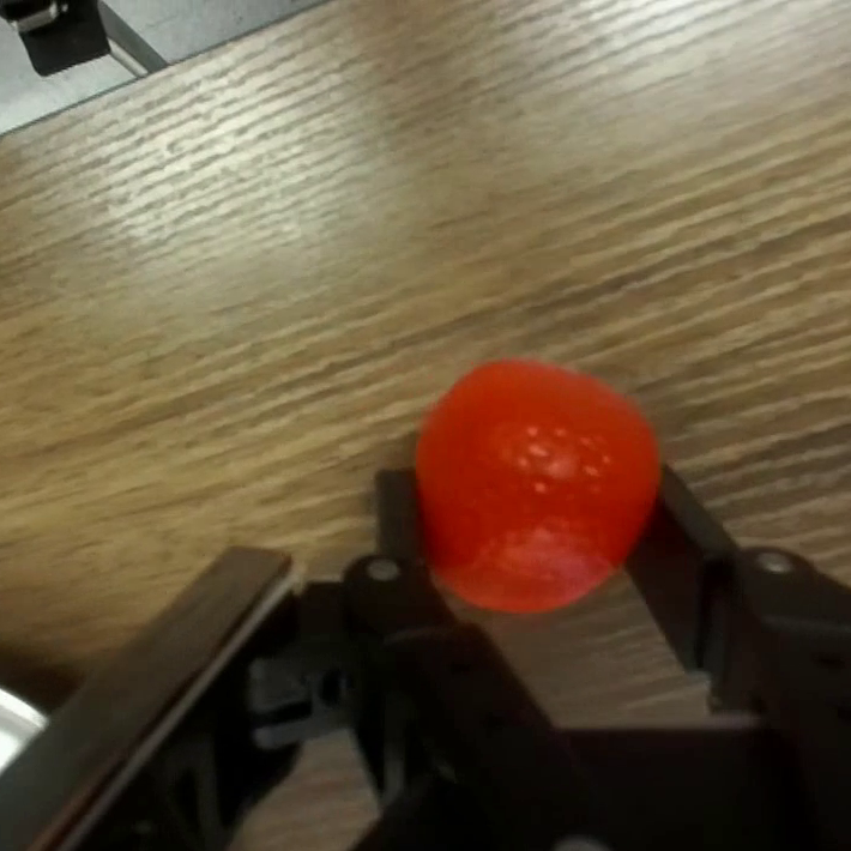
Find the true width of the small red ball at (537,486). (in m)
About 0.042 metres across.
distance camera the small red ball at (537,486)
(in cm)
I'd estimate 14.4 centimetres.
